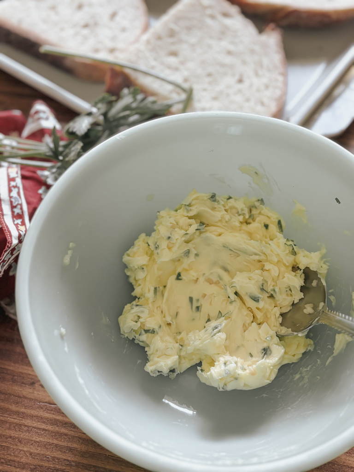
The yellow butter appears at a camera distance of 31 centimetres.
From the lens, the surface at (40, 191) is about 36 centimetres away.
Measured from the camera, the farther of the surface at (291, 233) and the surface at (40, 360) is the surface at (291, 233).
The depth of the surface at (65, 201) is 29 centimetres.
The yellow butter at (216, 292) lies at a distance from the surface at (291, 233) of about 5 centimetres.
